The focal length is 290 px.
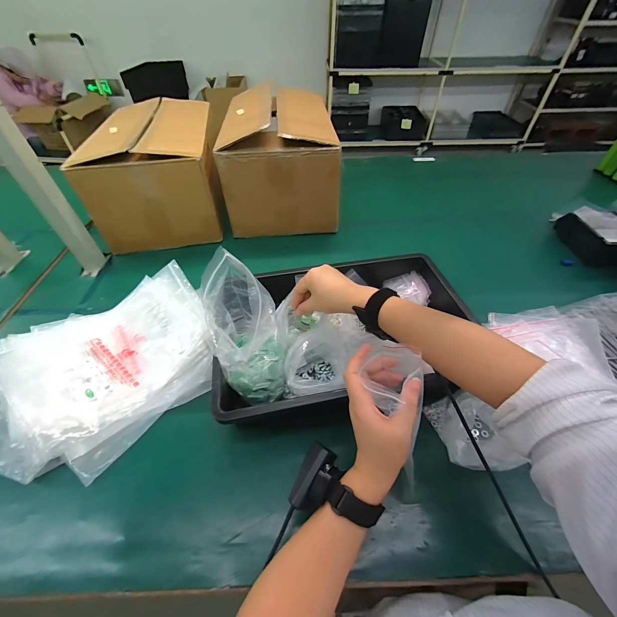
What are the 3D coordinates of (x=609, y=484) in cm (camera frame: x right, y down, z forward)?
(22.0, 12.9, 21.3)

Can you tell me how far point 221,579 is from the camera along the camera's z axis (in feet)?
1.094

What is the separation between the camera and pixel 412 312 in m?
0.373

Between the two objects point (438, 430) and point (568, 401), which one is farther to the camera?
point (438, 430)

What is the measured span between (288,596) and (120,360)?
16.70 inches

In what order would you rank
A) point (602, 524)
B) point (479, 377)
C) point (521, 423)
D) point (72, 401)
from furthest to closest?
point (72, 401)
point (479, 377)
point (521, 423)
point (602, 524)

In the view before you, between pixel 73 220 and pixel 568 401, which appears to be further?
pixel 73 220

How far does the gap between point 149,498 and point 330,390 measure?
0.285 m

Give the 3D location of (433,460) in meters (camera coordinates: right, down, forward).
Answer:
(0.192, 0.234, 0.449)

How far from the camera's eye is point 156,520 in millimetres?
381

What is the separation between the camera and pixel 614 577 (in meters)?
0.210

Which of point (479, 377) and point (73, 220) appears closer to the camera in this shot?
point (479, 377)

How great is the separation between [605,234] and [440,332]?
80.8cm

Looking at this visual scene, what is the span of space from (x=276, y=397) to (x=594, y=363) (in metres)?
0.545

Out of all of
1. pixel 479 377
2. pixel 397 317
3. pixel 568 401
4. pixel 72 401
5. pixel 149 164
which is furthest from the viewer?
pixel 149 164

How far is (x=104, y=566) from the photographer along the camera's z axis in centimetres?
34.0

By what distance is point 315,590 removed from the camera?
0.283 meters

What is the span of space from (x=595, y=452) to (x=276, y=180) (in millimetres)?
711

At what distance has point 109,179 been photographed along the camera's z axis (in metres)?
0.643

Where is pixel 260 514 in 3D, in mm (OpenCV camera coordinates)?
(-62, 266, 376)

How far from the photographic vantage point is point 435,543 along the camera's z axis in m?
0.362

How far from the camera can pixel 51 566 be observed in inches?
13.34

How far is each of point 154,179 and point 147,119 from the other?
12.69 inches
